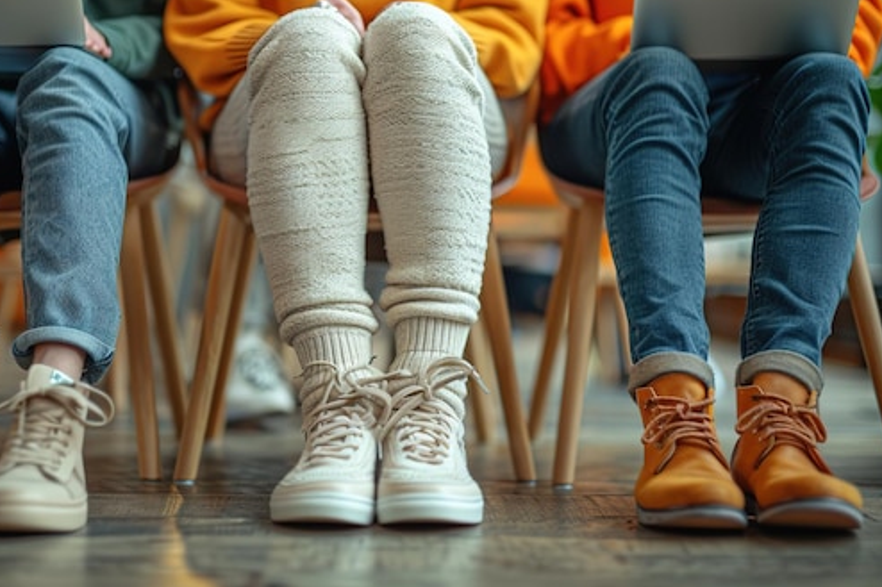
distance the brown leather boot at (684, 459) and the white sneaker at (429, 452)
[feet]

0.9 feet.

Where along the depth axis is the white sneaker at (429, 452), counting from the camera in feet?

6.2 feet.

Is the wooden chair at (241, 268) nearer the camera than the white high-top sneaker at (43, 457) is?

No.

Tell me how far it is between the wooden chair at (241, 268) and point (752, 6). [feet]

2.6 feet.

At what distance from the camera does the brown leather boot at (684, 459) appear in feet?

6.1 feet.

which one is more distant point (590, 11) or point (24, 29)

Point (590, 11).

Tell me how far it is between point (590, 11) and the white high-top sneaker at (43, 457). [feet]

3.7 feet.

Please report the distance between the lens and point (404, 91). [feet]

6.5 feet.

